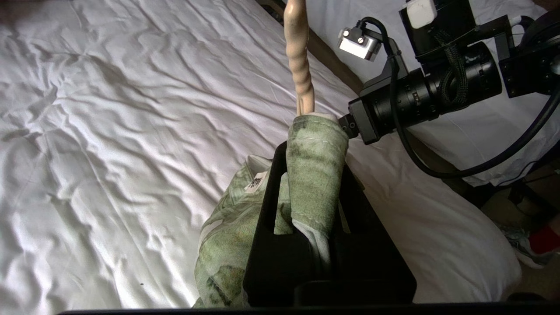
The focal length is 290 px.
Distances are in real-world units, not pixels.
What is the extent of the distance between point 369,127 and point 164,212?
31.2 cm

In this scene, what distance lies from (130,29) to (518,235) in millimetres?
1589

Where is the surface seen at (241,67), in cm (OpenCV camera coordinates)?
(-8.8, -21.4, 64.4)

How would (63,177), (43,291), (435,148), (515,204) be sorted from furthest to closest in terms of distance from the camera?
(515,204) > (435,148) > (63,177) > (43,291)

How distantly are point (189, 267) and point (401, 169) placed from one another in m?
0.42

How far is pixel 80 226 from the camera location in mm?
383

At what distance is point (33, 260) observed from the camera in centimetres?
35.1

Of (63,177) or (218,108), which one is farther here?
(218,108)

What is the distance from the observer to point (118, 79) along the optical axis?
0.54 m

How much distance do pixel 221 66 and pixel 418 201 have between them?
1.622 feet

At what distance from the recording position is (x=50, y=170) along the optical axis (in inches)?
16.15

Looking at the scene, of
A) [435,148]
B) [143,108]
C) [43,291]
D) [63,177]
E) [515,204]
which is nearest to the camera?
[43,291]

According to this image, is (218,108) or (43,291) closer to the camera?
(43,291)

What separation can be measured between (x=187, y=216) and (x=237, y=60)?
39.3cm

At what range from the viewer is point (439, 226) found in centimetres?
51.2

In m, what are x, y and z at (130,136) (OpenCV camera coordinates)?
(-0.252, -0.042, 0.475)

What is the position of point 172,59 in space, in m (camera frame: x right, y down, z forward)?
(-0.232, -0.218, 0.605)

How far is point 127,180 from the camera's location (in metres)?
0.43

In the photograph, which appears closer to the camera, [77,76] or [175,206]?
[175,206]

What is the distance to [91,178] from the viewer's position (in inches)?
16.66

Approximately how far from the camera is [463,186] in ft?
4.10

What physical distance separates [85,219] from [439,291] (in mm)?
540

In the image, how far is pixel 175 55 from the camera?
614 millimetres
